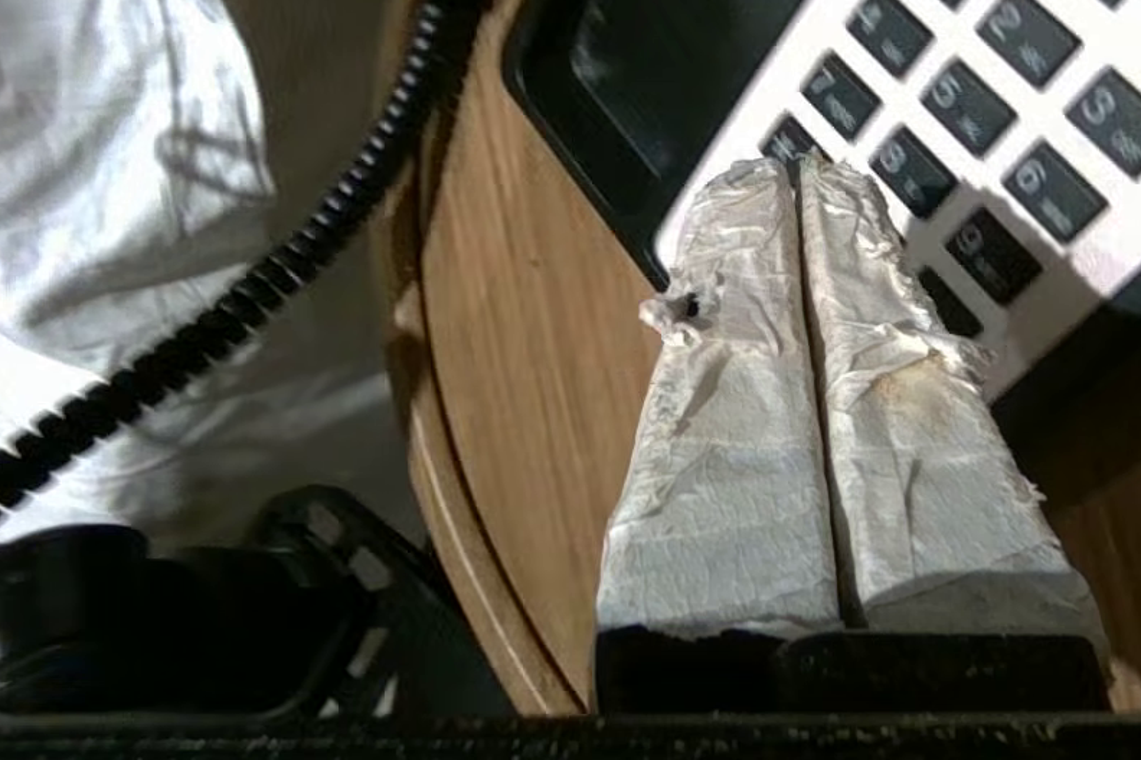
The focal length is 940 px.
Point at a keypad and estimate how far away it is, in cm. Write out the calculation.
Position in the image: (896, 38)
Edge pixels: (862, 4), (916, 58)
Size in the image = √((916 − 862)² + (58 − 4)²) = 76 px
Real size ≈ 1.4 cm
Depth = focal length × real size / size in the image = 940 × 1.4 / 76 = 17.3 cm
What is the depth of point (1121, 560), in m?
0.188
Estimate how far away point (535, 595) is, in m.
0.289
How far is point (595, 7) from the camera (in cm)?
23.0
